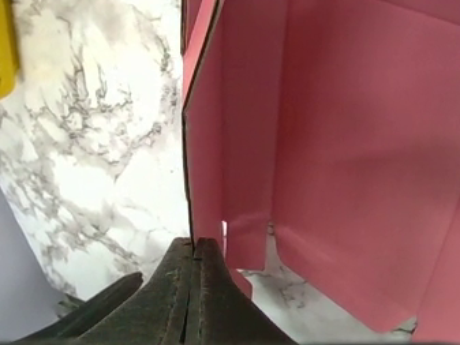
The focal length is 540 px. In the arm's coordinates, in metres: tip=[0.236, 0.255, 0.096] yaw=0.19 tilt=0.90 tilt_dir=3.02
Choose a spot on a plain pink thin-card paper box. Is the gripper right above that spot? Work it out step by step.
Plain pink thin-card paper box: pixel (369, 111)
Spot straight below the gripper: (376, 148)
Offset right in the image: about -0.006 m
Offset up in the image: about 0.013 m
Image right, in the arm's axes = (cos(yaw), sin(yaw)) = (cos(0.19), sin(0.19)) = (0.982, 0.189)
Image up, in the arm's axes = (-sin(yaw), cos(yaw)) = (-0.189, 0.982)
Move = offset right * image right + offset up * image up = -0.006 * (0.982, 0.189) + 0.013 * (-0.189, 0.982) = (-0.008, 0.012) m
Target = tip + move = (0.236, 0.255) + (-0.008, 0.012) = (0.228, 0.267) m
Length of the move = sqrt((-0.008)^2 + 0.012^2) = 0.014 m
Lined up (within 0.02 m)? 0.014 < 0.02, so yes
